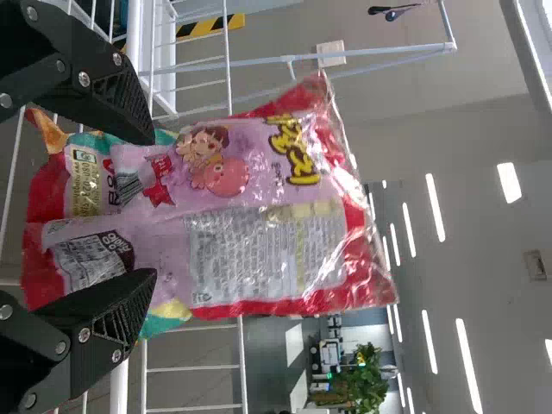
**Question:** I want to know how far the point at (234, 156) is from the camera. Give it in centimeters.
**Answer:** 20.3 cm

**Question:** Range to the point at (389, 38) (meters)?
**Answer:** 1.425 m

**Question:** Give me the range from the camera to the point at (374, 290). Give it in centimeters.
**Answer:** 22.2 cm

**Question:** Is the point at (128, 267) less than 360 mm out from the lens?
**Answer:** Yes

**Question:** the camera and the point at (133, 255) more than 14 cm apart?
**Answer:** Yes

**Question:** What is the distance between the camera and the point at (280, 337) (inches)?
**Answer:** 211.3 in

